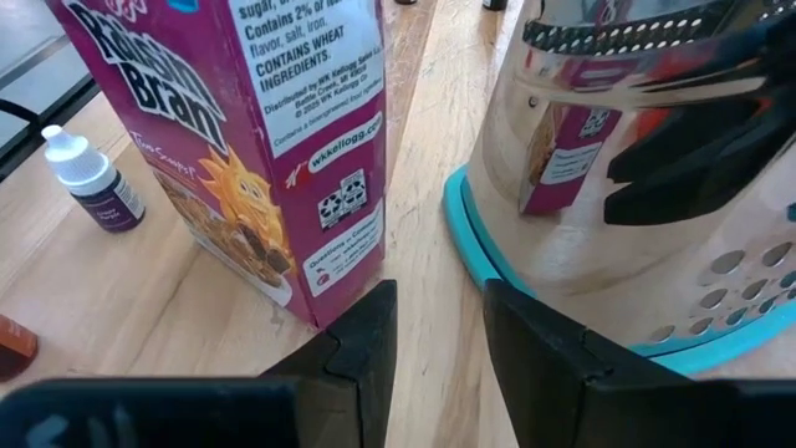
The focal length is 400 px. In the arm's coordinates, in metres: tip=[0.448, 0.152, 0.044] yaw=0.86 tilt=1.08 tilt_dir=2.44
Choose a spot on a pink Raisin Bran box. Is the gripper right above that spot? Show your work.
Pink Raisin Bran box: pixel (269, 137)
Going straight down, the gripper lands at: (430, 362)
Error right in the image ≈ -0.037 m
Error up in the image ≈ 0.009 m
Image right, in the arm's axes = (cos(yaw), sin(yaw)) = (cos(0.86), sin(0.86)) = (0.652, 0.758)
Image up, in the arm's axes = (-sin(yaw), cos(yaw)) = (-0.758, 0.652)
Move = error right * image right + error up * image up = -0.037 * (0.652, 0.758) + 0.009 * (-0.758, 0.652) = (-0.031, -0.022) m
New position = tip + move = (0.448, 0.152) + (-0.031, -0.022) = (0.417, 0.130) m
Length of the move = sqrt((-0.031)^2 + (-0.022)^2) = 0.038 m
Lined up (within 0.02 m)? 0.038 >= 0.02, so no
